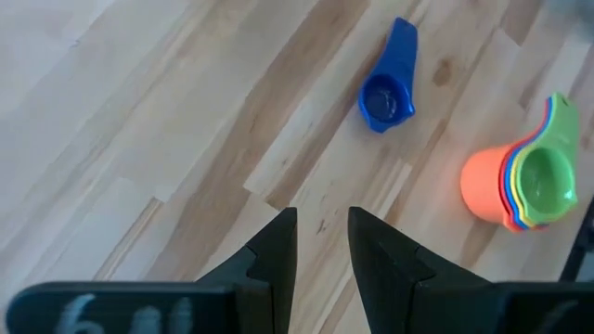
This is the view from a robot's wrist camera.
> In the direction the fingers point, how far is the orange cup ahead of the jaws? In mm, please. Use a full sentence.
The fingertips would draw even with the orange cup after a forward move of 174 millimetres.
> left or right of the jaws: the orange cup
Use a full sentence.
In the photo, the orange cup is found to the right of the gripper.
